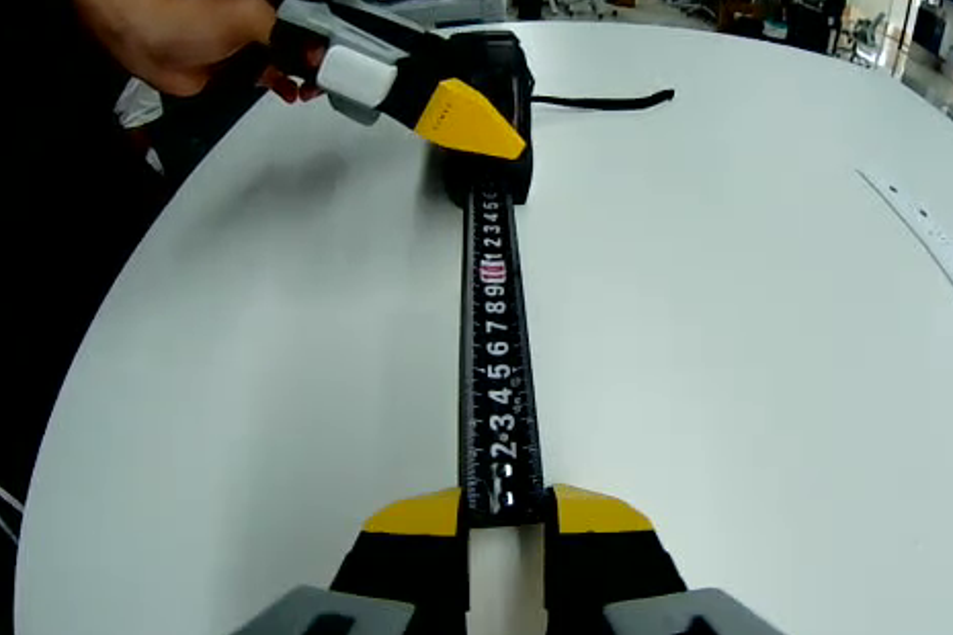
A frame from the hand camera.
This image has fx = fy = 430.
### What width must the gripper clear to close on the tape measure located at 501,480 in cm? Tell me briefly.
The true width of the tape measure located at 501,480 is 2.3 cm.

### If I'm looking through this camera, how far away is the tape measure located at 501,480 in cm? Tell me briefly.
The z-distance from the camera to the tape measure located at 501,480 is 11.3 cm.

